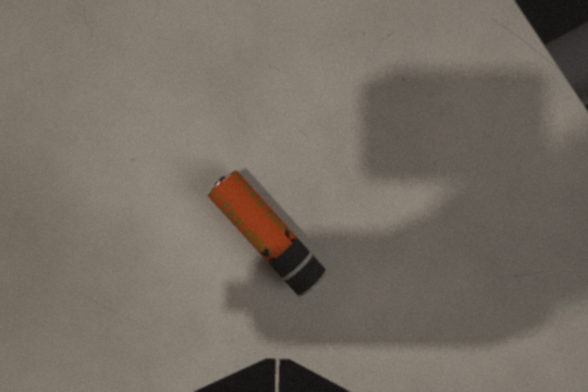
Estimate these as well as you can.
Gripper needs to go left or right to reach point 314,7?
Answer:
Right.
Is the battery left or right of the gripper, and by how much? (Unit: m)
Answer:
0.004 metres left.
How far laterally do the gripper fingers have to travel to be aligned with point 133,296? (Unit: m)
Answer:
0.055 metres left.
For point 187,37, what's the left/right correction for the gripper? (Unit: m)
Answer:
0.034 metres left.
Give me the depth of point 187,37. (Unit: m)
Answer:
0.162 metres.
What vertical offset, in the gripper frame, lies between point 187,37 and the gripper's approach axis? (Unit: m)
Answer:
0.115 metres up.
